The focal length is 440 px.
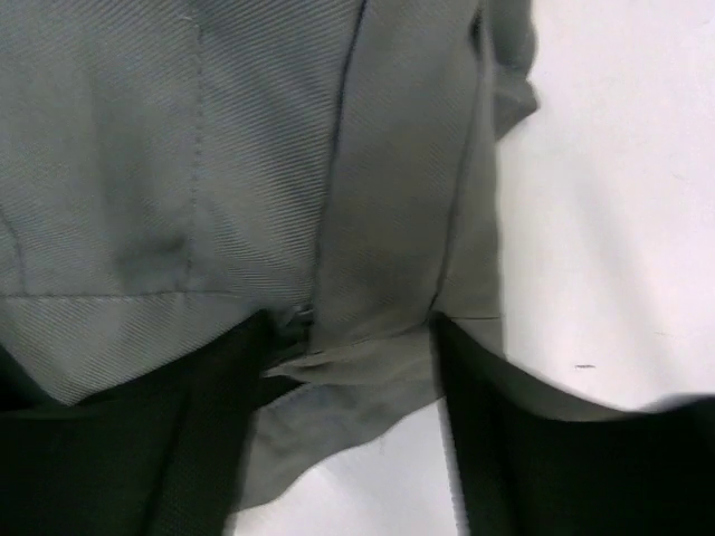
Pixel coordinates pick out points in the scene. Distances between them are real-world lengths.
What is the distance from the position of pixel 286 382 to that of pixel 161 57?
0.124 metres

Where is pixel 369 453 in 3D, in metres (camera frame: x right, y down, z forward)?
(0.001, 0.088, 0.204)

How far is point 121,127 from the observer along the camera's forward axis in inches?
4.46

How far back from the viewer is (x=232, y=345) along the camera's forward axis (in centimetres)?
11.0

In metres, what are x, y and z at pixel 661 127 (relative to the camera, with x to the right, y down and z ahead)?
(0.107, -0.050, 0.157)

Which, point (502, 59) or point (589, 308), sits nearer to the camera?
point (502, 59)

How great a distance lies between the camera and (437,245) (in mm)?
142

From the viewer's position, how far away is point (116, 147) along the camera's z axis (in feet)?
0.379

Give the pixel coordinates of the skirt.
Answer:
(225, 168)

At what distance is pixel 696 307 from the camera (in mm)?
188

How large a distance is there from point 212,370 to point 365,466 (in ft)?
0.453

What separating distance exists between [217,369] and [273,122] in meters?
0.061

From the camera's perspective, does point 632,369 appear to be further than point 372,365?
Yes

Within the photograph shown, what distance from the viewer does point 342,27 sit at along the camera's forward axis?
98 millimetres

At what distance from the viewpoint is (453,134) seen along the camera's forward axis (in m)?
0.124

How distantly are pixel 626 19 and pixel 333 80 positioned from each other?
10.8 cm

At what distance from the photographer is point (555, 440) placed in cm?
5.0

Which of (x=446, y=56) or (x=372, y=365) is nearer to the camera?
(x=446, y=56)
